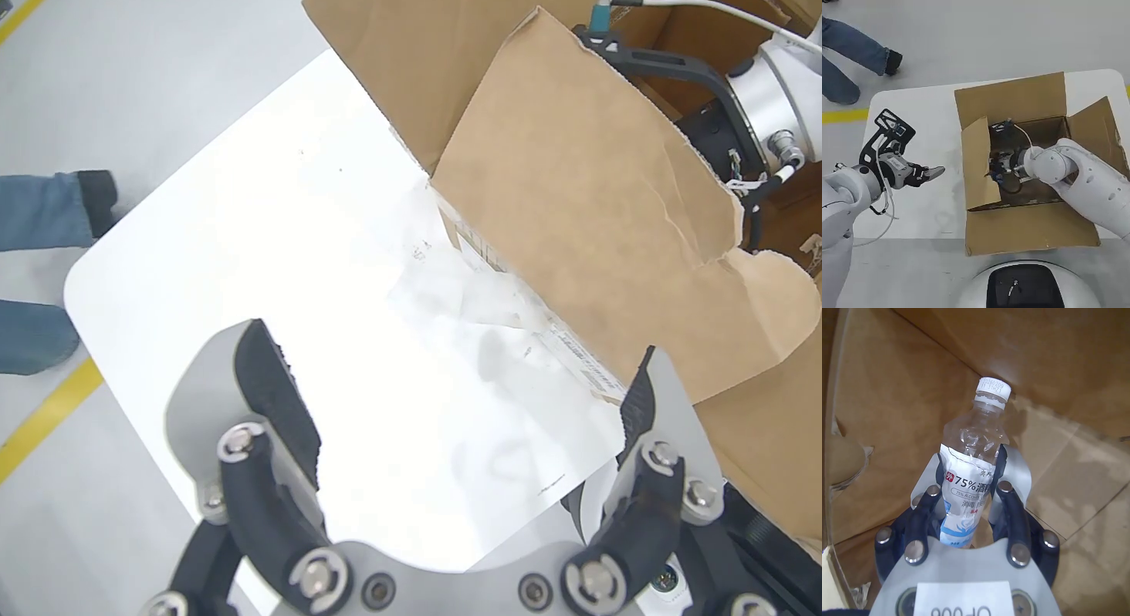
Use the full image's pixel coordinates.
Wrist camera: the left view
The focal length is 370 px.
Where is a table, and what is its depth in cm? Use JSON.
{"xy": [289, 230], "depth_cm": 43.9}
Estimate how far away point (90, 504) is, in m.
1.063
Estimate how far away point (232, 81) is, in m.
1.131
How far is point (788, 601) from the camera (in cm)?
61.3
